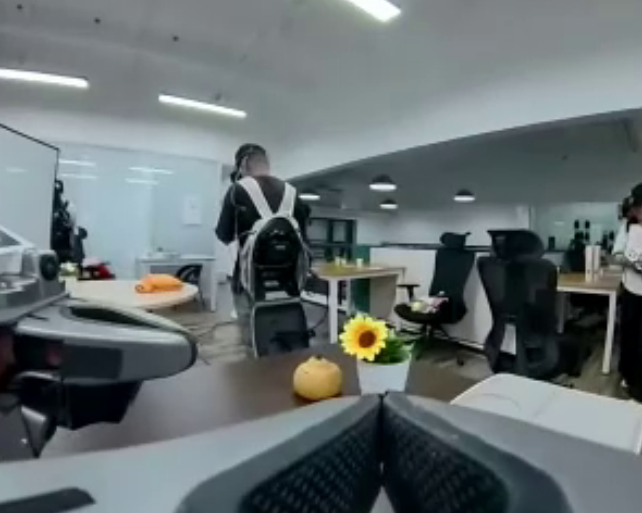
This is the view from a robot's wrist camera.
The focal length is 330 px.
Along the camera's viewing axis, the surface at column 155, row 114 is 4.56 m out.
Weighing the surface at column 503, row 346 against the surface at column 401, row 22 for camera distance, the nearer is the surface at column 503, row 346.
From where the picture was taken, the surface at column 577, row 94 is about 1.91 m away.
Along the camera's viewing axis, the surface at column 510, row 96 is 2.39 m out.
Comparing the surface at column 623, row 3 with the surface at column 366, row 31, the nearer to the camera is the surface at column 623, row 3.
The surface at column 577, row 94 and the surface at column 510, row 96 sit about 0.61 m from each other.
